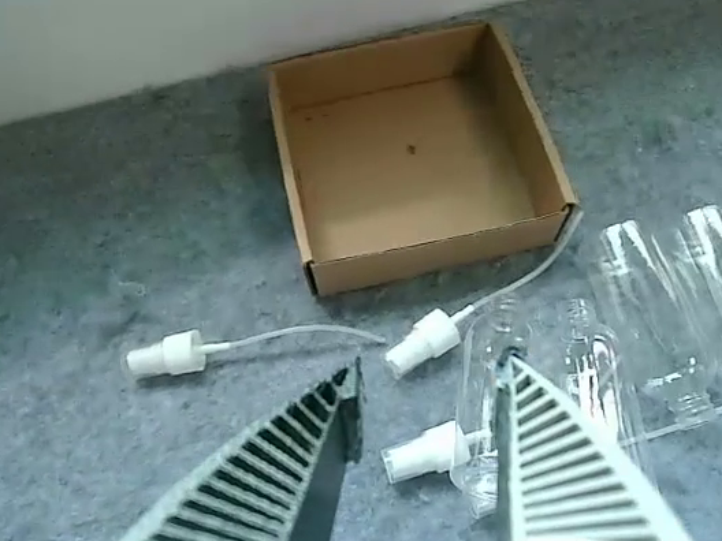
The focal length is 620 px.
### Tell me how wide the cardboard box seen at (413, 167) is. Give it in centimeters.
approximately 15.6 cm

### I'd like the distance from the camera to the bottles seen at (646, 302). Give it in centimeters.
approximately 35.3 cm

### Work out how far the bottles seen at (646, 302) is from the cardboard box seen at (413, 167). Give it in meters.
approximately 0.166 m

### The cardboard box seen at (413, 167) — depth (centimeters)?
approximately 41.0 cm

